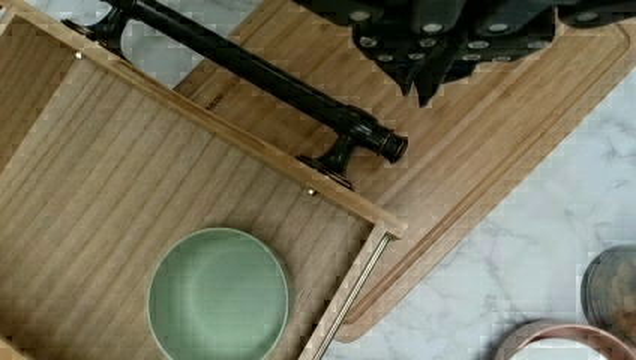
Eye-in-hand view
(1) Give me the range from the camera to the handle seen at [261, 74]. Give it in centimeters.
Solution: 37.4 cm.
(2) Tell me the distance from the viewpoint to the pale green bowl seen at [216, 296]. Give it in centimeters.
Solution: 40.3 cm.
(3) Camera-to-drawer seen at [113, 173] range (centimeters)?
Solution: 43.0 cm.
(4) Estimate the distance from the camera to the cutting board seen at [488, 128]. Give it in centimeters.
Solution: 43.0 cm.
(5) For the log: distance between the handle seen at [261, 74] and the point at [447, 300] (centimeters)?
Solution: 26.1 cm.
